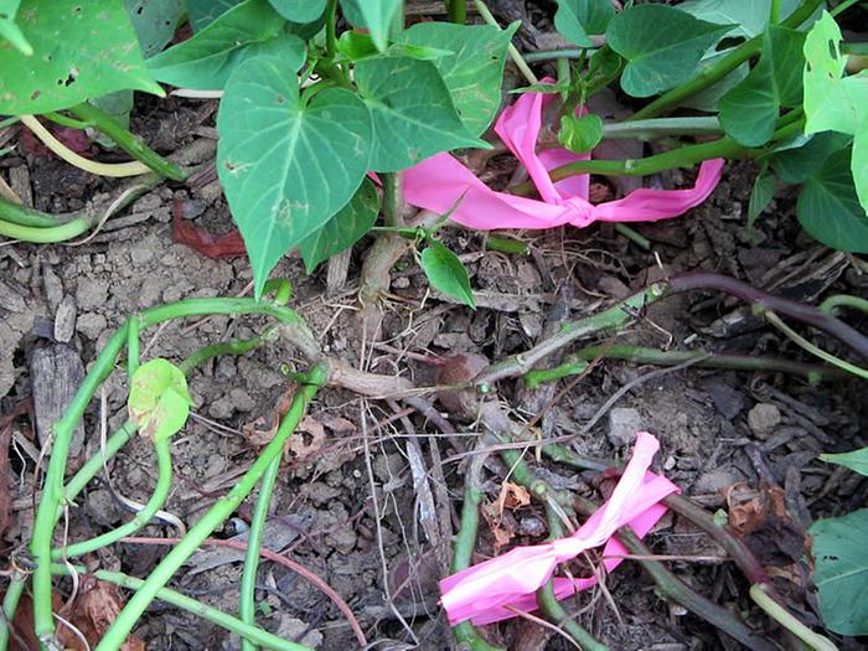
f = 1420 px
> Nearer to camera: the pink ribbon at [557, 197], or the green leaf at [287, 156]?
green leaf
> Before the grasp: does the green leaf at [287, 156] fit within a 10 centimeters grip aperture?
yes
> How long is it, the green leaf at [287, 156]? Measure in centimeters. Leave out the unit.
10.7
